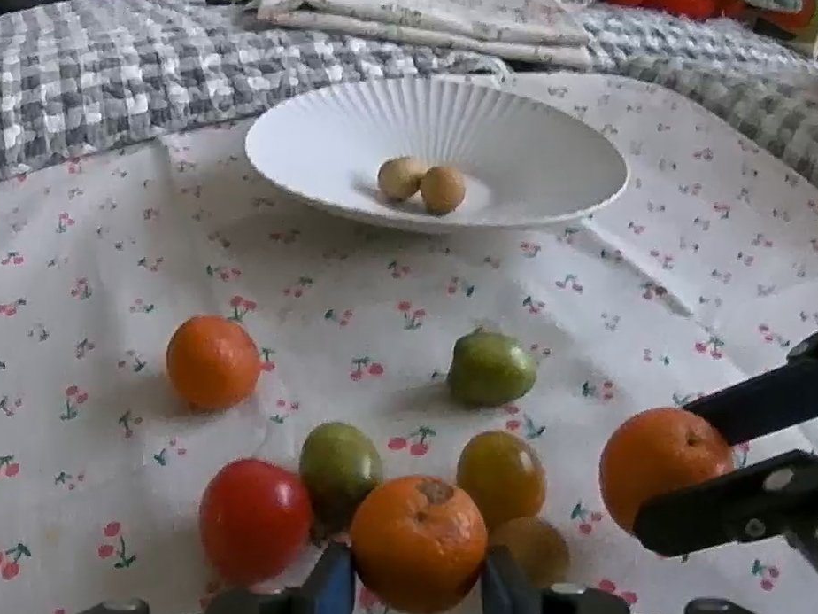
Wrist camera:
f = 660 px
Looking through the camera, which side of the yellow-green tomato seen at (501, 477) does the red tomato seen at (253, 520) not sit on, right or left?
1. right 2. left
1.
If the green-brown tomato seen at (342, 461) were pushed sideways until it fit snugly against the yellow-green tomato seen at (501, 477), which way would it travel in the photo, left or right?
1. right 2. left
1.
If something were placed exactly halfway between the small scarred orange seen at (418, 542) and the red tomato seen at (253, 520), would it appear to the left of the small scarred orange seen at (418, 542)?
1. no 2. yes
2.
